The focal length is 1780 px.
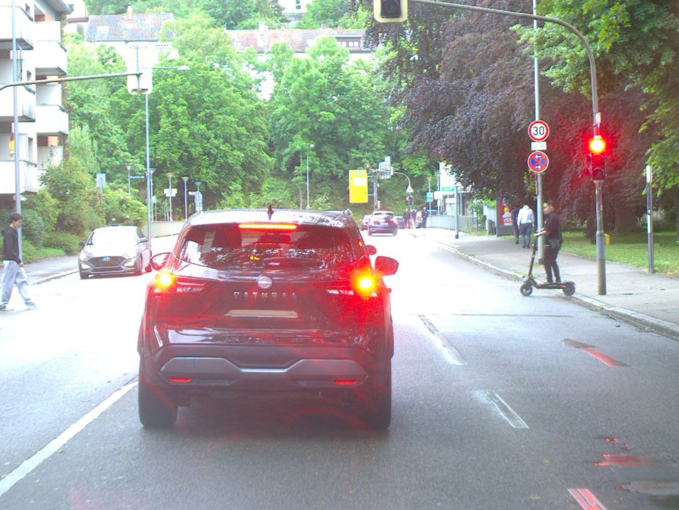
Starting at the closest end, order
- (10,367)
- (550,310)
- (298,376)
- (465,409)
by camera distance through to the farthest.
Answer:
(298,376) → (465,409) → (10,367) → (550,310)

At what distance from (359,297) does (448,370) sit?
6.55 meters

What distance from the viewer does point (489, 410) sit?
1484cm

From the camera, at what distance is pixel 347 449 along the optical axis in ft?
39.7

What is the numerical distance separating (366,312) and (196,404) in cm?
144

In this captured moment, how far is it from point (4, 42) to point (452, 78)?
1800 cm

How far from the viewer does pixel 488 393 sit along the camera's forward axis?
16.0 metres

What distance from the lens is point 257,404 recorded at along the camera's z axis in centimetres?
1250

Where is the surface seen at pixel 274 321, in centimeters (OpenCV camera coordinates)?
(-44, 45, 1211)

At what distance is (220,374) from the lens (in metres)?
12.0

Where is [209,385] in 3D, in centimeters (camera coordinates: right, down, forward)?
(-87, 88, 1202)

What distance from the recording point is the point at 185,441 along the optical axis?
12.2 metres

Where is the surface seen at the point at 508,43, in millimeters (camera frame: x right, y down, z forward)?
(5759, -7160, 60632)

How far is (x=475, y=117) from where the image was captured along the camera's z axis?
67.7 m

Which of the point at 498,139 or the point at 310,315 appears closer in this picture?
the point at 310,315

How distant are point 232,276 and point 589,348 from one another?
418 inches

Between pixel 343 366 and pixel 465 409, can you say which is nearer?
pixel 343 366

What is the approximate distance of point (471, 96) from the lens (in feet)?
228

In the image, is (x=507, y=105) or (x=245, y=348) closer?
(x=245, y=348)

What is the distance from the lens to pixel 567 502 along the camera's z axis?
9861mm

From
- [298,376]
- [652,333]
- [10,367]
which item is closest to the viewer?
[298,376]

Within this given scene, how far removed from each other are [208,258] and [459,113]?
6368cm

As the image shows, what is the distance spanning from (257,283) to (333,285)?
0.52 meters
